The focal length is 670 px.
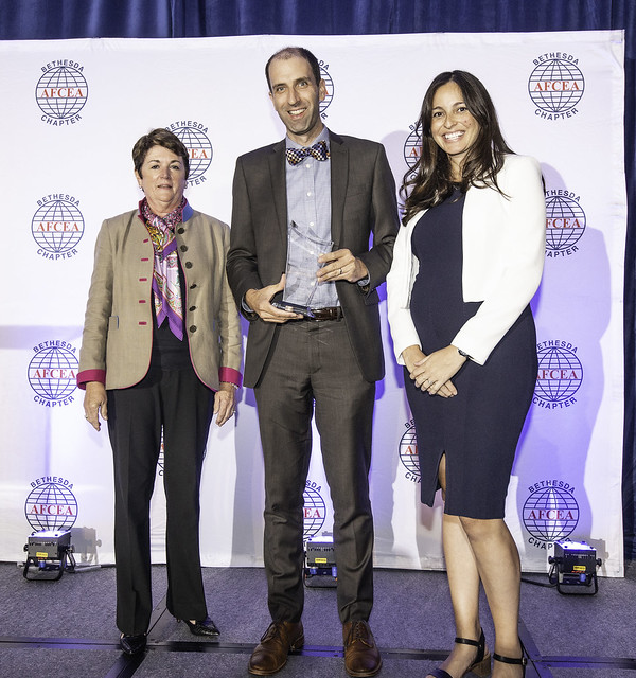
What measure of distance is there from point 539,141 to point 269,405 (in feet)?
6.58

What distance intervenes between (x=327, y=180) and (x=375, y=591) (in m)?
1.89

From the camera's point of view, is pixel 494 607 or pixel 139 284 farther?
pixel 139 284

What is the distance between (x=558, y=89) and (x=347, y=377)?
201 centimetres

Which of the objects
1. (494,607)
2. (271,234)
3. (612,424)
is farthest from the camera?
(612,424)

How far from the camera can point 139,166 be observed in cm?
252

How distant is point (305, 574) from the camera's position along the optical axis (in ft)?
10.3

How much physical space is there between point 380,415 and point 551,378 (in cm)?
88

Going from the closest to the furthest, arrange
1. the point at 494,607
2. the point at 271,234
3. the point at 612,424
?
the point at 494,607
the point at 271,234
the point at 612,424

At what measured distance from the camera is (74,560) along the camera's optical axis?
3350 mm

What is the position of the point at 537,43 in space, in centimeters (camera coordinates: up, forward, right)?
(145, 329, 108)

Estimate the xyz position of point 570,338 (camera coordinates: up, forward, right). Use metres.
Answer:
(0.00, 3.33, 1.26)

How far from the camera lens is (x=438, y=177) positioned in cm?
213

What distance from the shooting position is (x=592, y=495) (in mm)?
3307

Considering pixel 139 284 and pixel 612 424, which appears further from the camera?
pixel 612 424

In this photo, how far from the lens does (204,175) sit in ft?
11.2

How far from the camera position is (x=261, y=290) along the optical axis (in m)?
2.24

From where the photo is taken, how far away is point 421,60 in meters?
3.32

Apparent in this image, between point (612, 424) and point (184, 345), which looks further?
point (612, 424)

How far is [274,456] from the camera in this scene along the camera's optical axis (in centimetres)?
236

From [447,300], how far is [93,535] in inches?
94.5

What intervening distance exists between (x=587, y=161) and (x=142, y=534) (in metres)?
2.67

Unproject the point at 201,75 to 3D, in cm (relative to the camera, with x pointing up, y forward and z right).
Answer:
(134, 340, -59)
